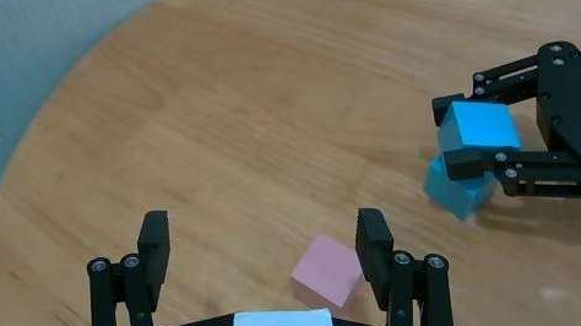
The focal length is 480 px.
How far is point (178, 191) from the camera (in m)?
0.336
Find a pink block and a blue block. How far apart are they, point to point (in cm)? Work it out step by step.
Pink block: pixel (326, 277), depth ≈ 25.0 cm
Blue block: pixel (473, 124), depth ≈ 25.7 cm
Difference across the image ≈ 11.3 cm
Depth difference = 25.7 - 25.0 = 0.7 cm
Straight-line distance = √(difference across the image² + depth difference²) = √(11.3² + 0.7²) = 11.3 cm
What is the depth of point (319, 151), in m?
0.340
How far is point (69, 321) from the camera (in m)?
0.285
